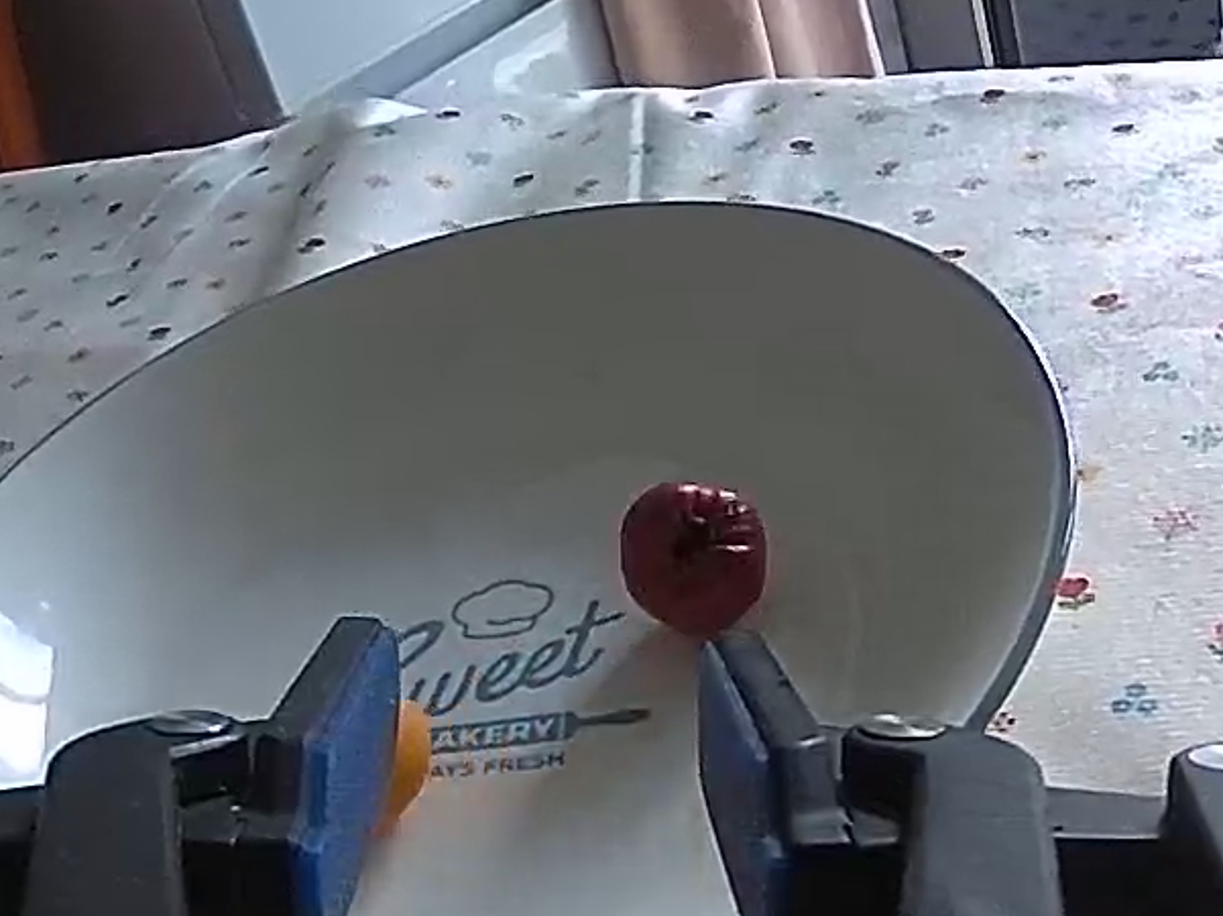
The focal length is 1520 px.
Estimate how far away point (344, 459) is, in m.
0.31
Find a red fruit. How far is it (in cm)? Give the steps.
Location: (694, 544)
Edges: (621, 560), (768, 560)
Size in the image = 768 - 621 = 147 px
Real size ≈ 2.4 cm
Depth = focal length × real size / size in the image = 1520 × 2.4 / 147 = 24.8 cm
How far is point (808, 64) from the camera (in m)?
1.32
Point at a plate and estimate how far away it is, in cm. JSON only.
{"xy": [434, 432], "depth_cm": 31.1}
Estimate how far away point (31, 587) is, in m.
0.28
